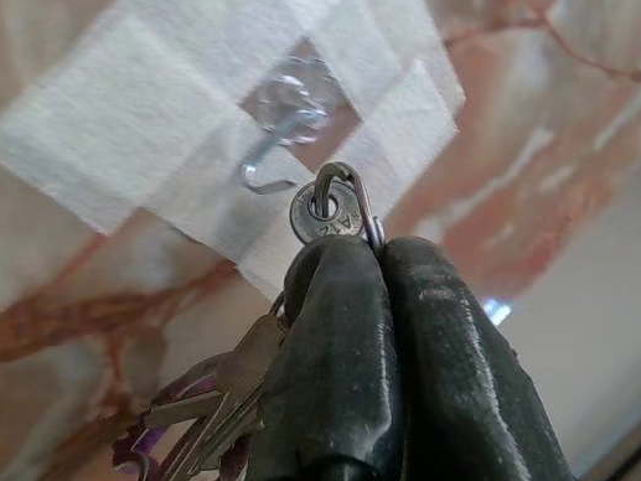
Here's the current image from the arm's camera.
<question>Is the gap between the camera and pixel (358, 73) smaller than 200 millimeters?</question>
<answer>yes</answer>
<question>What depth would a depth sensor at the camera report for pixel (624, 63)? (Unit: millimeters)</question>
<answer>225</answer>
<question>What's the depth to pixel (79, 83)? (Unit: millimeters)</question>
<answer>99</answer>
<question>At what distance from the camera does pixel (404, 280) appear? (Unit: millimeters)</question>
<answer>76</answer>
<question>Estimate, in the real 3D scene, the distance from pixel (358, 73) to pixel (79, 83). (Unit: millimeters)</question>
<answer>71</answer>
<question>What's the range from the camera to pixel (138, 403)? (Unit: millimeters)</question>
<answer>154</answer>
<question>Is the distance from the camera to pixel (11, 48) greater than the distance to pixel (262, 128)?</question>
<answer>no</answer>
